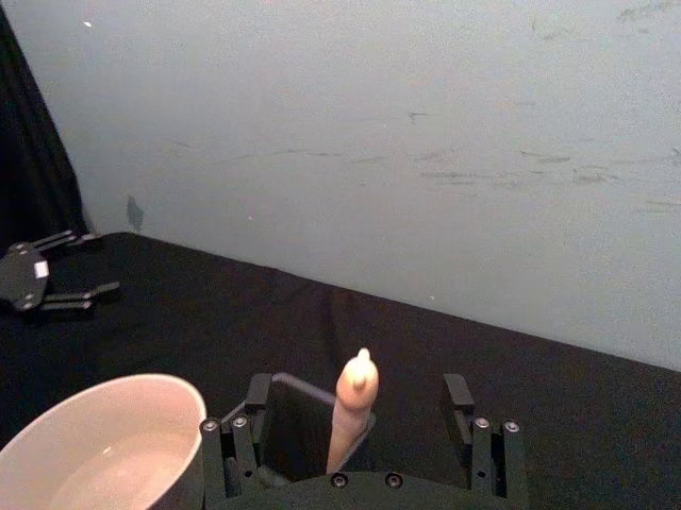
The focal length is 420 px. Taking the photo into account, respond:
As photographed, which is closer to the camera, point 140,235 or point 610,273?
point 610,273

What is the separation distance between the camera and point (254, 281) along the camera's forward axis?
1.947 ft

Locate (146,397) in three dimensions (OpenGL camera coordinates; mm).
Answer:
(-146, -109, -316)

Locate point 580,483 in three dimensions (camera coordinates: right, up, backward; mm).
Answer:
(170, -161, -291)

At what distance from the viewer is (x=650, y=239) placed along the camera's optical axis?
1.117 ft

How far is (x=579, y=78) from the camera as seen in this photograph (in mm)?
323

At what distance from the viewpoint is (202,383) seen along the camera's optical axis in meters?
0.42

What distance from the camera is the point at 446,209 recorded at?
0.43 metres

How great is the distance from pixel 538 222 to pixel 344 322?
22.9 centimetres

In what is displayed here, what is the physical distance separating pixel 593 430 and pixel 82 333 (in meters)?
0.56

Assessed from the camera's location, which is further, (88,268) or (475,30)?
(88,268)

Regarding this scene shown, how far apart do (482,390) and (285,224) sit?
0.34m

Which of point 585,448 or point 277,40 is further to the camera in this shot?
point 277,40

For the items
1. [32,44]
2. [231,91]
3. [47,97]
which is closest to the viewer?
[231,91]

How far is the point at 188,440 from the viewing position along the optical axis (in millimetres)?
304

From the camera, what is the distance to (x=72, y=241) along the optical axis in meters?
0.41

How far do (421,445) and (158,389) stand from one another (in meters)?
0.21

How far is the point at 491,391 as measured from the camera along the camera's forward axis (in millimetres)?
367

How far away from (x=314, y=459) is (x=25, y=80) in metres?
0.97

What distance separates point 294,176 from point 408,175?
0.530 feet

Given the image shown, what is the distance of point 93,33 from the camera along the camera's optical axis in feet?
2.17

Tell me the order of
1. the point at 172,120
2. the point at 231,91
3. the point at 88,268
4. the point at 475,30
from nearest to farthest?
the point at 475,30, the point at 231,91, the point at 172,120, the point at 88,268

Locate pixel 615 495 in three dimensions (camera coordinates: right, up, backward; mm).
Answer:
(188, -164, -282)
